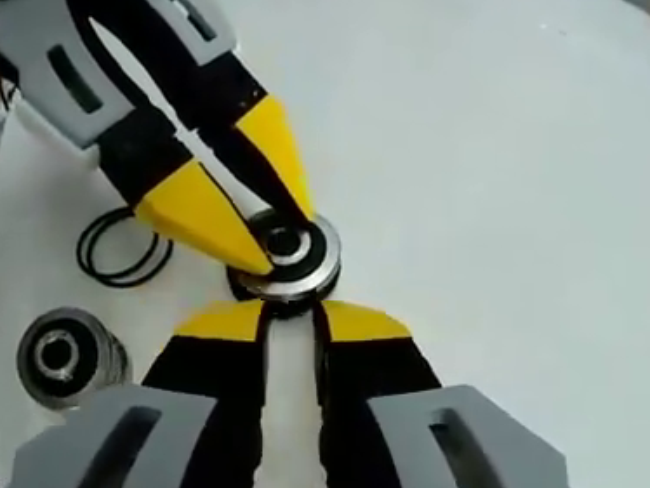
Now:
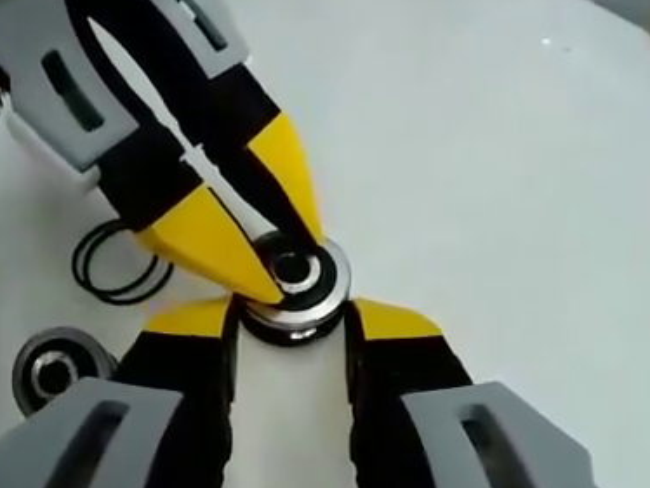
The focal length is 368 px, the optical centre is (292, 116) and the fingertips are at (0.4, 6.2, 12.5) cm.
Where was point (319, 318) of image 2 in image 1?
[309, 290]
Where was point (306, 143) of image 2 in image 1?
[296, 127]
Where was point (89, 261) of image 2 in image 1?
[93, 247]
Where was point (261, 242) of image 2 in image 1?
[254, 220]
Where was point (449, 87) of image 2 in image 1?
[442, 72]
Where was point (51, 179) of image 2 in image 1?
[57, 172]
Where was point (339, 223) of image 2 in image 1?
[330, 203]
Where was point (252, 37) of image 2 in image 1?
[243, 29]
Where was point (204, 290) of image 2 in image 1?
[204, 269]
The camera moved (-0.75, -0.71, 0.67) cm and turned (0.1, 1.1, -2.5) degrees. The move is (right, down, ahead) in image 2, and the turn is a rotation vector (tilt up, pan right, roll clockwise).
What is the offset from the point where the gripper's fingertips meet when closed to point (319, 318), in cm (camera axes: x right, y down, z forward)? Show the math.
In image 1: (309, 290)
Lens distortion: too large to triangulate
Depth ≈ 10.8 cm
Right of the camera ≈ 0.9 cm
Down from the camera ≈ 6.7 cm
Offset = (right, down, depth) - fingertips = (0.9, 6.7, 10.8) - (0.4, 6.2, 12.5) = (0.5, 0.5, -1.7) cm
Between the fingers? yes
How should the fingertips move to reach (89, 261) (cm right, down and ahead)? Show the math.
In image 1: (93, 247)
Lens distortion: too large to triangulate
Depth ≈ 13.8 cm
Right of the camera ≈ -9.1 cm
Down from the camera ≈ 6.5 cm
Offset = (right, down, depth) - fingertips = (-9.1, 6.5, 13.8) - (0.4, 6.2, 12.5) = (-9.5, 0.3, 1.3) cm
Between the fingers? no
